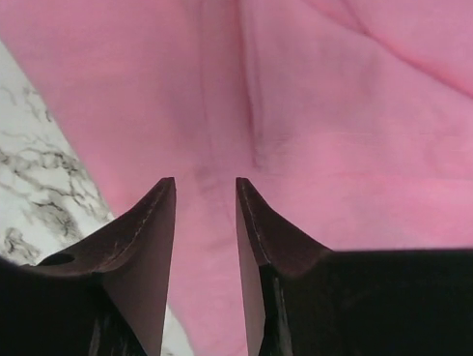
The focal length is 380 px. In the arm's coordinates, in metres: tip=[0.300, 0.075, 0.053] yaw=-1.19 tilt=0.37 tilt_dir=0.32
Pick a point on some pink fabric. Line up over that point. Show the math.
Pink fabric: pixel (323, 51)
Spot straight below the gripper: (204, 136)
Offset right in the picture ≈ 0.053 m
Offset up in the picture ≈ 0.041 m
Picture right, in the arm's axes = (cos(yaw), sin(yaw)) = (cos(-1.19), sin(-1.19)) = (0.372, -0.928)
Picture up, in the arm's axes = (-sin(yaw), cos(yaw)) = (0.928, 0.372)
Move = offset right · picture right + offset up · picture up = 0.053 · (0.372, -0.928) + 0.041 · (0.928, 0.372) = (0.058, -0.034) m
New position = tip + move = (0.300, 0.075) + (0.058, -0.034) = (0.358, 0.041) m
Distance to move = √(0.058² + (-0.034)²) = 0.067 m
Lined up to begin with (within 0.02 m)? 0.067 ≥ 0.02, so no
